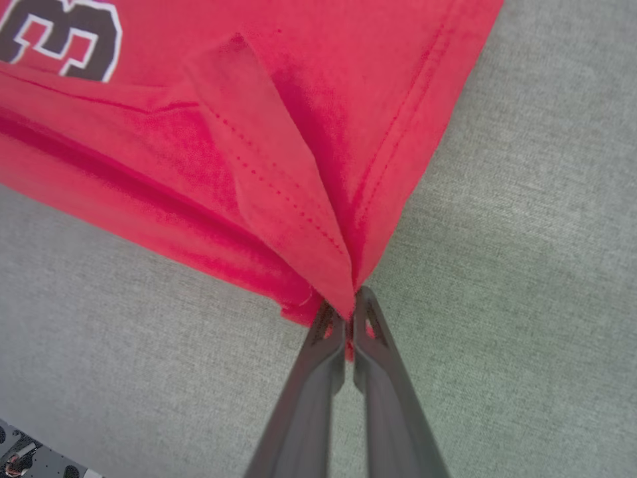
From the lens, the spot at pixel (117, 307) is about 16.4 cm away.
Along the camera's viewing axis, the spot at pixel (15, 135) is 16.3 cm out.
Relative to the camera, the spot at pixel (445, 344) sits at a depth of 12.9 cm.
